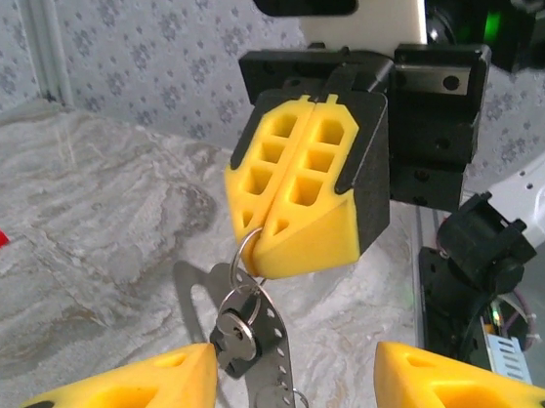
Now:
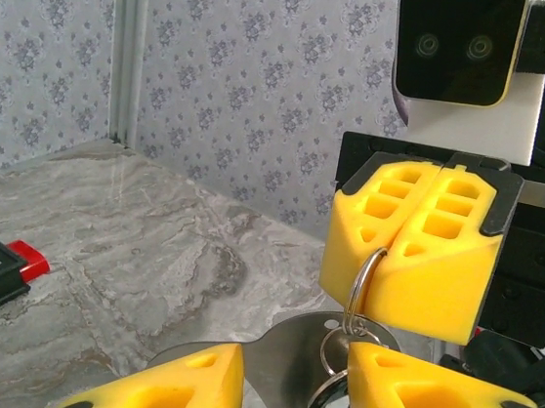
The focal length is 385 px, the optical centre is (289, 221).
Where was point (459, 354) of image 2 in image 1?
[435, 243]
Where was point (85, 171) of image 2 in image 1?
[23, 136]
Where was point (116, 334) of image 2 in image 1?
[94, 288]
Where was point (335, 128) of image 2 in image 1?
[280, 41]
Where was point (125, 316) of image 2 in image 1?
[99, 270]
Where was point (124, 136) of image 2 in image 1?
[58, 92]
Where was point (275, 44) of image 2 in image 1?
out of view
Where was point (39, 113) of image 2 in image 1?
out of view
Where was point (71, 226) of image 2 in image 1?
[22, 194]
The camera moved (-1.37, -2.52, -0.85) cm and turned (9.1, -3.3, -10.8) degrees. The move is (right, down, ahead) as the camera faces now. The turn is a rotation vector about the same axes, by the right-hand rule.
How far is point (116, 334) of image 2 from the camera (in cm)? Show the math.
In image 1: (94, 288)
Lens distortion: small
Corrected for the turn = (94, 288) rotated by (-9.1, 3.3, 10.8) degrees = (100, 313)
Shift in y = 313 - 334 = -21 px
Pixels from centre = 313 - 221 = 92 px
Depth = (focal length × move down - pixels from centre × move ahead) / shift = (385 × (-2.52) - 92 × (-0.85)) / (-21) = (-970.2 - (-78.2)) / (-21) = -892 / (-21) = 42.5 cm
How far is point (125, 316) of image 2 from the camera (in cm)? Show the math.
In image 1: (99, 270)
Lens distortion: small
Corrected for the turn = (99, 270) rotated by (-9.1, 3.3, 10.8) degrees = (110, 296)
Shift in y = 296 - 316 = -20 px
Pixels from centre = 296 - 221 = 75 px
Depth = (focal length × move down - pixels from centre × move ahead) / shift = (385 × (-2.52) - 75 × (-0.85)) / (-20) = (-970.2 - (-63.75)) / (-20) = -906.45 / (-20) = 45.3 cm
